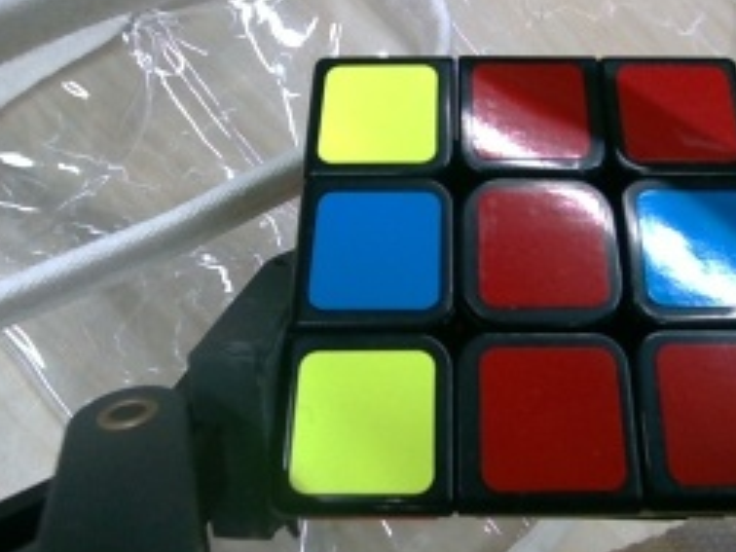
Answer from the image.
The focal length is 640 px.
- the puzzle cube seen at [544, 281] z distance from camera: 0.08 metres
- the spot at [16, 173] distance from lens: 0.23 metres
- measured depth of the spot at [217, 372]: 0.07 metres
